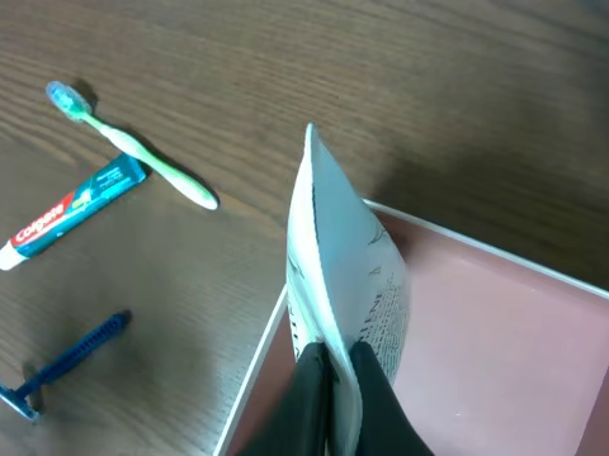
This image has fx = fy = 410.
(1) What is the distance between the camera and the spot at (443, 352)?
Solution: Close to 27.3 cm.
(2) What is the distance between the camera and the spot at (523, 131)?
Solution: Close to 27.8 cm.
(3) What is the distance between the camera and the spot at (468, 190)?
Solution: Close to 28.3 cm.
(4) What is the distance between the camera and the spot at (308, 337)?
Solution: Close to 10.5 cm.
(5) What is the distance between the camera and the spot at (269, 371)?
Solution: Close to 22.1 cm.
